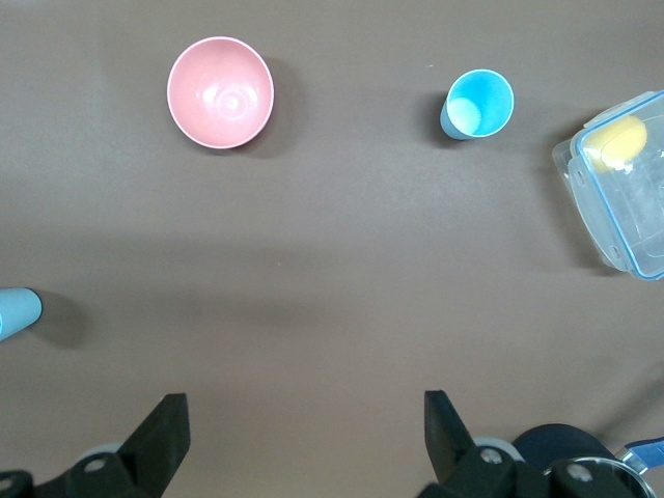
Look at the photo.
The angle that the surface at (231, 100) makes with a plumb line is 87 degrees.
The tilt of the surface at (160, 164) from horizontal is 0 degrees.
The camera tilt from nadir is 7 degrees.
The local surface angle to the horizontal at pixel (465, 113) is 3 degrees.
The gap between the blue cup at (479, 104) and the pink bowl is 20.7cm.
